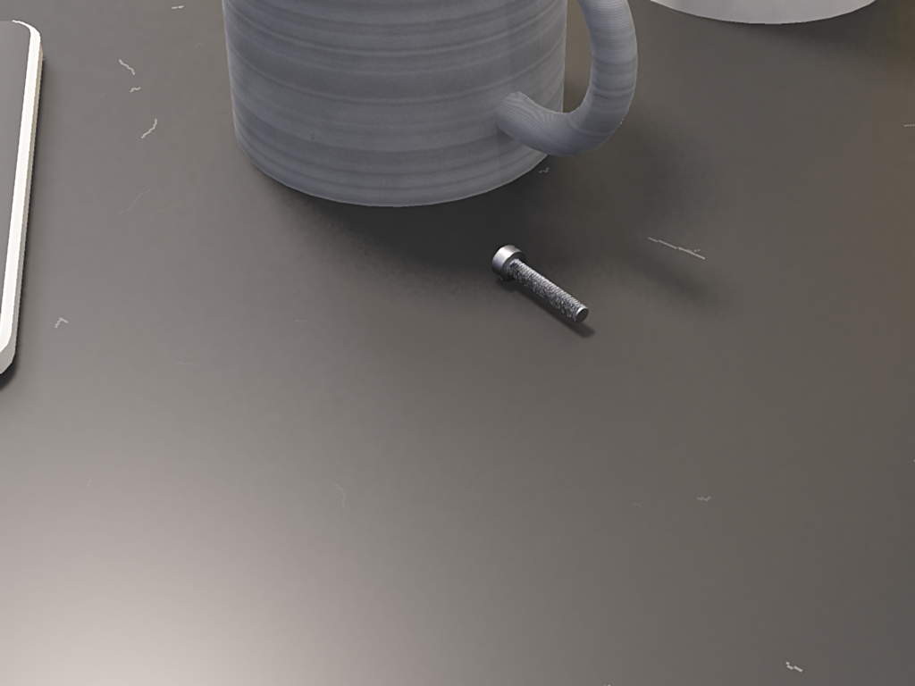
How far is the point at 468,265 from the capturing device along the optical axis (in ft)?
1.259

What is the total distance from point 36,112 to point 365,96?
0.099 m

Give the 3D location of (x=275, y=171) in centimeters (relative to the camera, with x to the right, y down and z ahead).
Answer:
(-4.4, -4.2, 41.0)

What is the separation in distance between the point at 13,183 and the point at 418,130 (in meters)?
0.096

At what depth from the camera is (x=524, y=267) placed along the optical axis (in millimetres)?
373

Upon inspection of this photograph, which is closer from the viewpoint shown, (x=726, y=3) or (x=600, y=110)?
(x=600, y=110)

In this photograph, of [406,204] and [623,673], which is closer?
[623,673]

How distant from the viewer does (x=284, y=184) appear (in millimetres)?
410

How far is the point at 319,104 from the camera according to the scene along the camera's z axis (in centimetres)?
38.9

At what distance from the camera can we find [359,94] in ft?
1.260

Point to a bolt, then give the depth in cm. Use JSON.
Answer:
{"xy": [517, 269], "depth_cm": 37.4}

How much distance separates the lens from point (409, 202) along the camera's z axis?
40.2 centimetres

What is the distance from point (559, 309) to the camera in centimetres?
36.6

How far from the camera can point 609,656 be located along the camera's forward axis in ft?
0.962

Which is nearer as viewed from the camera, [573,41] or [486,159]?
[486,159]

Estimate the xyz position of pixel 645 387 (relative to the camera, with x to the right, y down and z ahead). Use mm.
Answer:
(39, 9, 350)

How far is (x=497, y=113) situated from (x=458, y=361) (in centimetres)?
7.0
